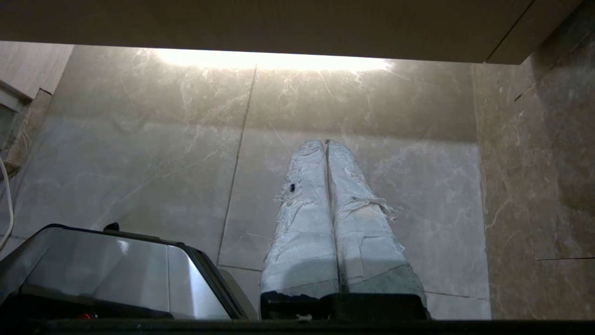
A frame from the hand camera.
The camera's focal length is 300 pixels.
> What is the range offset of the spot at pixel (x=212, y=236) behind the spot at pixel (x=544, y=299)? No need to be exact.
8 inches.
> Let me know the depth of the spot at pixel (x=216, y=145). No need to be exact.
29 inches.
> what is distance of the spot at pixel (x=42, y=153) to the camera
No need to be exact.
31 inches.
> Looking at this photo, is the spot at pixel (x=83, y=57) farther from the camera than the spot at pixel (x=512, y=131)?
Yes.
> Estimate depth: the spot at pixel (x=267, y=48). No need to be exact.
22 inches.
